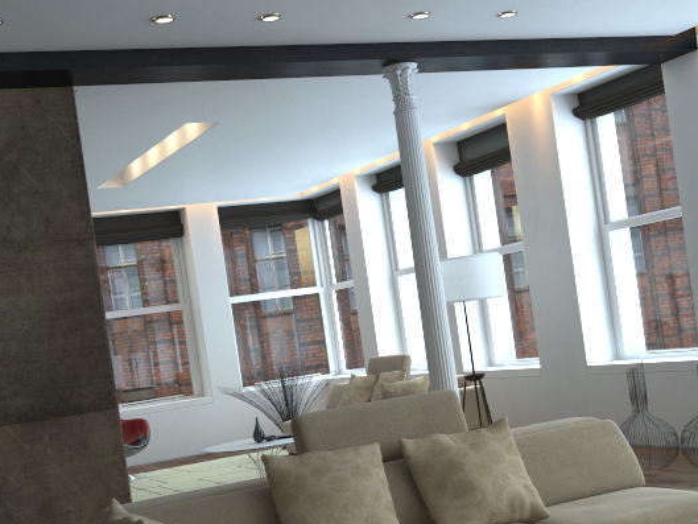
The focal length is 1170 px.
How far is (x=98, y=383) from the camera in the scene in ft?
22.3

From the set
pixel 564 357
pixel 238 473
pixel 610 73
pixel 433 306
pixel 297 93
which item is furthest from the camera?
pixel 238 473

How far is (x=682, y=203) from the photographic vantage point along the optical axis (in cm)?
873

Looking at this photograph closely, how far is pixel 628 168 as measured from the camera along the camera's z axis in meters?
9.81

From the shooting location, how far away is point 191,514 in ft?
14.6

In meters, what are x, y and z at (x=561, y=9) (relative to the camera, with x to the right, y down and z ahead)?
(1.28, -1.51, 7.18)

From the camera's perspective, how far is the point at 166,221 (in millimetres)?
14413

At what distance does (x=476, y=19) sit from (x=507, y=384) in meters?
4.81

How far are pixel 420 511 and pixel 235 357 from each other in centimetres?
970

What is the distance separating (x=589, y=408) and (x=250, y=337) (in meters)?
5.85

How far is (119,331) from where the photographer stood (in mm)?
14080

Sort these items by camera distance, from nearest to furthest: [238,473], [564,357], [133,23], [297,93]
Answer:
1. [133,23]
2. [297,93]
3. [564,357]
4. [238,473]

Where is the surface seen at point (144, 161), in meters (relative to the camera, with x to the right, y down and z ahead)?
(-1.93, -0.94, 11.11)

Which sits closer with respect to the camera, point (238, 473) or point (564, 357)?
point (564, 357)

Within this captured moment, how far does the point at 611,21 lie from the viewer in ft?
25.2

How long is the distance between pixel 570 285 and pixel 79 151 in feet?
15.6

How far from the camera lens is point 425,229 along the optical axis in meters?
7.50

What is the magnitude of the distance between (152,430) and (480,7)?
8339 millimetres

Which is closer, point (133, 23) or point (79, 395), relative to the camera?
point (133, 23)

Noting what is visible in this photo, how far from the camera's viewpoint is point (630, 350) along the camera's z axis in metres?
9.94

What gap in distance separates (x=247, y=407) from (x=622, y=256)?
234 inches

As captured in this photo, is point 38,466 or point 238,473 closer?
point 38,466

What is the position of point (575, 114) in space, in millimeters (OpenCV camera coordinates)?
(1941, -1258, 10130)
